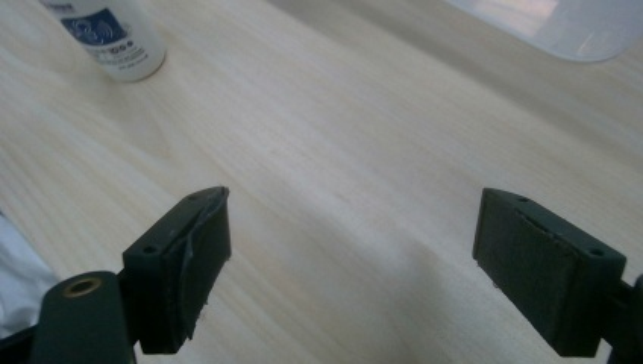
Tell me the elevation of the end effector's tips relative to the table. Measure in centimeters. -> 2.1
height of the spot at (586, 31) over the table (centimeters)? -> 0.0
